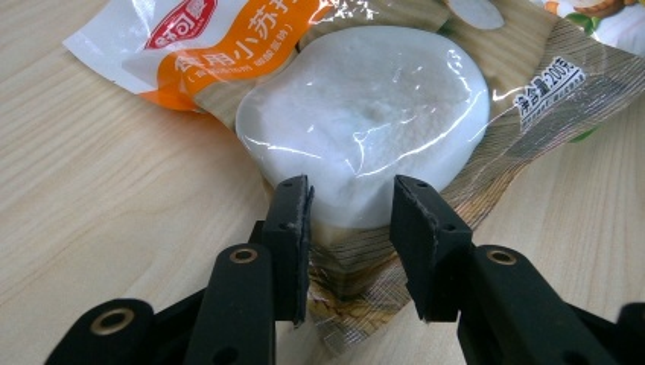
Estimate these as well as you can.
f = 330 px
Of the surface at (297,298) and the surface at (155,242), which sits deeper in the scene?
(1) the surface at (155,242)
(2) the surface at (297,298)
1
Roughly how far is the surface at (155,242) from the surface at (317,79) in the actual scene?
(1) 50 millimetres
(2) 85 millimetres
2
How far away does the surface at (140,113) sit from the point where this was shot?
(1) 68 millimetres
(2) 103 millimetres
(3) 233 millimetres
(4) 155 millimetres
4
